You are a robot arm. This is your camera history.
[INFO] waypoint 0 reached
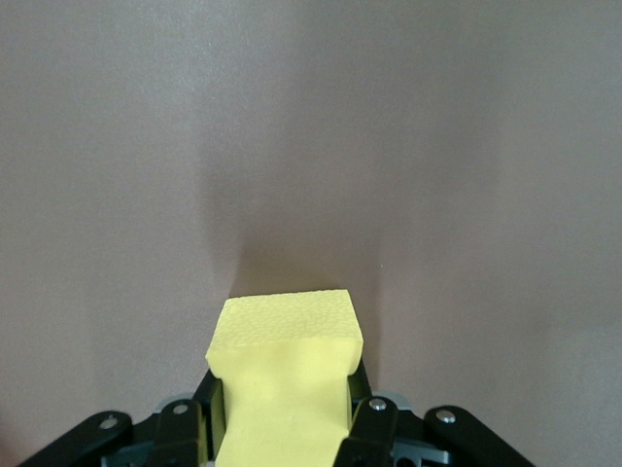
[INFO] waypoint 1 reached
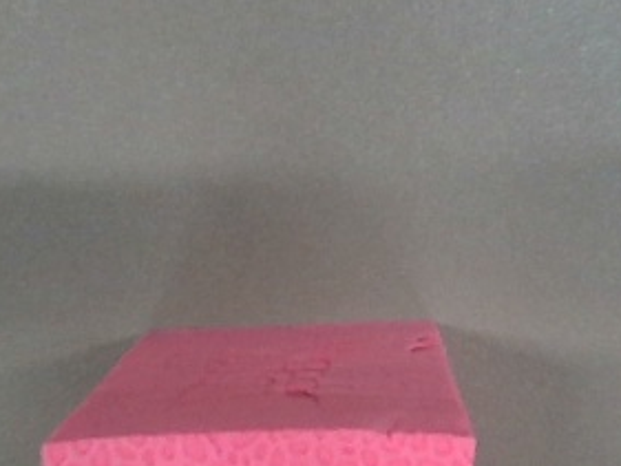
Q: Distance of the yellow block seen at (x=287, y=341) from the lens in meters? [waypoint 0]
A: 0.132
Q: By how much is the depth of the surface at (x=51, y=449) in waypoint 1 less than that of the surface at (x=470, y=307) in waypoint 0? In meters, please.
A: 0.080
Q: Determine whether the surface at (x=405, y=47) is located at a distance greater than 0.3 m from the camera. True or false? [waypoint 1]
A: false
